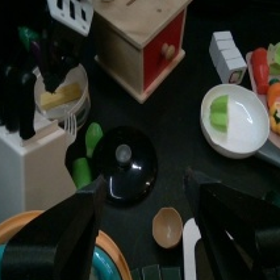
Seen from the camera, the spot at pixel <121, 20> lies at a depth of 0.38 metres.
The photo places the spot at pixel <211, 97> at a depth of 0.41 metres.
Measured point to point, the white bowl at <237, 117> and the spot at pixel <183, 108> are 0.10 metres apart.
The spot at pixel <267, 172> sits 0.36 metres from the camera.
In this photo, of the spot at pixel <42, 145> and the white bowl at <237, 117>, the one closer to the camera is the spot at pixel <42, 145>.
The z-distance from the camera to the spot at pixel <226, 28> is 0.54 metres.
The spot at pixel <185, 117> has a depth from the camera of 0.42 metres.
